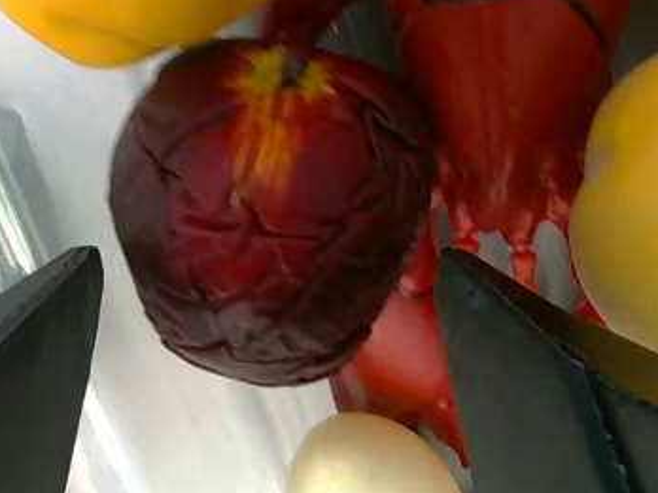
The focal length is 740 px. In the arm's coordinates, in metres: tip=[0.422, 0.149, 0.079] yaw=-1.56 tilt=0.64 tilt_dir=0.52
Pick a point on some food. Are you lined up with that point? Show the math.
Food: pixel (273, 167)
Spot straight below the gripper: (265, 266)
Offset right in the image ≈ 0.008 m
Offset up in the image ≈ 0.027 m
Image right, in the arm's axes = (cos(yaw), sin(yaw)) = (cos(-1.56), sin(-1.56)) = (0.011, -1.000)
Image up, in the arm's axes = (-sin(yaw), cos(yaw)) = (1.000, 0.011)
Move = offset right × image right + offset up × image up = 0.008 × (0.011, -1.000) + 0.027 × (1.000, 0.011) = (0.027, -0.008) m
Goal = tip + move = (0.422, 0.149) + (0.027, -0.008) = (0.449, 0.141) m
Length of the move = √(0.027² + (-0.008)²) = 0.028 m
Lined up (within 0.02 m)? 0.028 ≥ 0.02, so no
